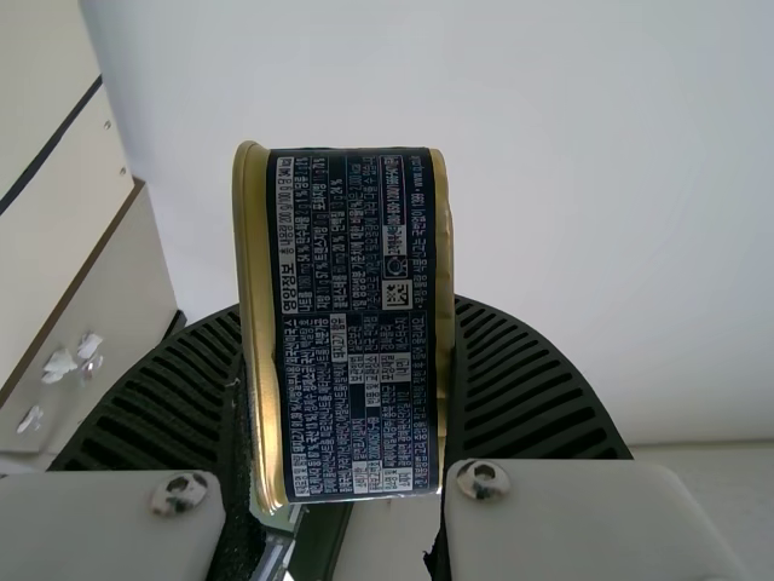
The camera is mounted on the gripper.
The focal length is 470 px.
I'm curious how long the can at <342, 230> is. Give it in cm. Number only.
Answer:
8.0
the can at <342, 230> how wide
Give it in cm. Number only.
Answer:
4.6
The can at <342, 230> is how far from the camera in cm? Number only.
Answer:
10.1
